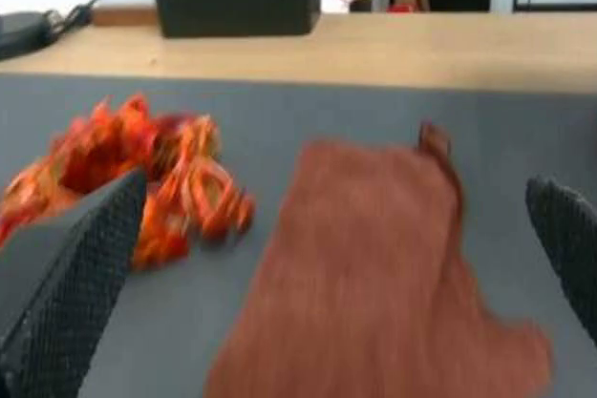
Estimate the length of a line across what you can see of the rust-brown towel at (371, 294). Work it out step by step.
Actual span ≈ 15.4 cm
Endpoints: (265, 250), (550, 369)
Span in pixels = √((550 - 265)² + (369 - 250)²) = 309 px
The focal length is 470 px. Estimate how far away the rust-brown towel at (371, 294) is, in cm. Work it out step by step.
Distance from the camera = focal length × actual span / span in pixels = 470 × 15.4 / 309 = 23.4 cm
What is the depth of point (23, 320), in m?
0.070
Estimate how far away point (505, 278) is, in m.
0.270
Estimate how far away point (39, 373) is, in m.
0.073
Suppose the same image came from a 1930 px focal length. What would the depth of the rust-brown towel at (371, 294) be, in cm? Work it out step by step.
Distance from the camera = focal length × actual span / span in pixels = 1930 × 15.4 / 309 = 96.2 cm
